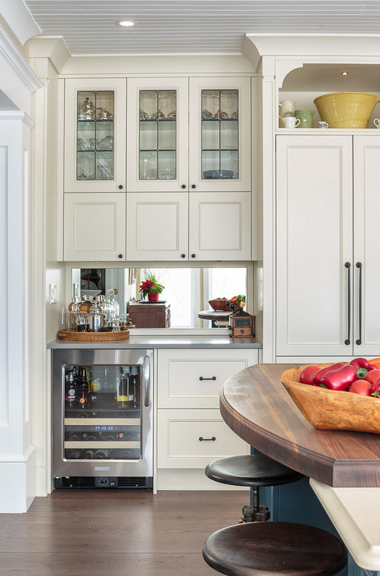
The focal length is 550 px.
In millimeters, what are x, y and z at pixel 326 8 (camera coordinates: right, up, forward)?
(741, 1517, 2992)

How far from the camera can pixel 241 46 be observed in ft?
11.6

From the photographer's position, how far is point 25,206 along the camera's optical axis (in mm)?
3246

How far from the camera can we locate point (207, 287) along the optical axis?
153 inches

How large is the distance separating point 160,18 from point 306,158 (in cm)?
118

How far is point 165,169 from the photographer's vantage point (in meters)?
3.76

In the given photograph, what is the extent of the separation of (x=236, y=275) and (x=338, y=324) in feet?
2.76

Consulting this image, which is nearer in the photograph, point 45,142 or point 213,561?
point 213,561

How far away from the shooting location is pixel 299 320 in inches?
134

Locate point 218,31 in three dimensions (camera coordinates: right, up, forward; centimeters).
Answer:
(17, 153, 329)

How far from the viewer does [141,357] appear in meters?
3.41

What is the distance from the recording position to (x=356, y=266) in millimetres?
3410

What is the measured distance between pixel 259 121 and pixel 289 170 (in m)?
0.47

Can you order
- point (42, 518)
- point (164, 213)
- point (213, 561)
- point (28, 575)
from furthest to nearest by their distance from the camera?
point (164, 213) > point (42, 518) > point (28, 575) > point (213, 561)

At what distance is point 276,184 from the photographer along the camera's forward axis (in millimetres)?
3410

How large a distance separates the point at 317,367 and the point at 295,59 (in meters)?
2.48

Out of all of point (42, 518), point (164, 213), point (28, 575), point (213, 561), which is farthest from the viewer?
point (164, 213)

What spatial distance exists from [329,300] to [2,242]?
6.55 feet

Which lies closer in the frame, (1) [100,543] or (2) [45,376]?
(1) [100,543]

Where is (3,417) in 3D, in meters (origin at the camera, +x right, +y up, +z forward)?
(-1.08, -0.75, 3.20)

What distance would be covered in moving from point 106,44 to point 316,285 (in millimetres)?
2020

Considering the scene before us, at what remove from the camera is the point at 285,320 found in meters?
3.41
